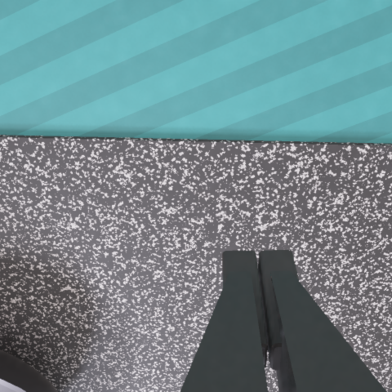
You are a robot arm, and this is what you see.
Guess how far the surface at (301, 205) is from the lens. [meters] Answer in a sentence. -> The surface at (301, 205) appears at a camera distance of 0.169m.
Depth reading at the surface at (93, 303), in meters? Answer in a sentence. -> Measured from the camera, the surface at (93, 303) is 0.201m away.
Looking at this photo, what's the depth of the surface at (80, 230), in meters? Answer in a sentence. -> Looking through the camera, the surface at (80, 230) is about 0.180m away.
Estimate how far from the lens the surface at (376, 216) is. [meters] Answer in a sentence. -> The distance between the lens and the surface at (376, 216) is 0.171m.
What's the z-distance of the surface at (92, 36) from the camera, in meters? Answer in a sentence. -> Looking through the camera, the surface at (92, 36) is about 0.143m away.
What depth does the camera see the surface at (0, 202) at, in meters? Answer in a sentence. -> The camera is separated from the surface at (0, 202) by 0.175m.
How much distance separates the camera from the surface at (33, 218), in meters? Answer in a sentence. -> The camera's distance to the surface at (33, 218) comes out to 0.178m.
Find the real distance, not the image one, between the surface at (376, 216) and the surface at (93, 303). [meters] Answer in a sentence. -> The 3D distance between the surface at (376, 216) and the surface at (93, 303) comes to 0.126m.
